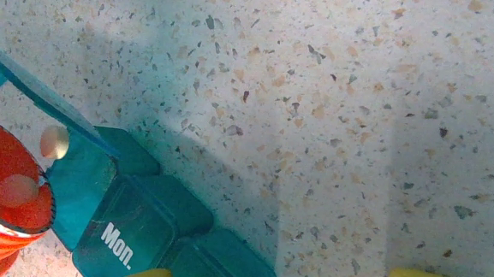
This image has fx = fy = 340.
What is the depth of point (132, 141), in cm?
12.4
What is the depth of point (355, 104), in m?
0.096
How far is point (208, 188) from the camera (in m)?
0.116
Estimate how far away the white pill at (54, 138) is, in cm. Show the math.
True size ≈ 1.1 cm
Endpoints: (54, 126), (54, 159)
Size in the image = 159 − 126 = 33 px
Depth = focal length × true size ÷ size in the image = 340 × 1.1 ÷ 33 = 11.3 cm
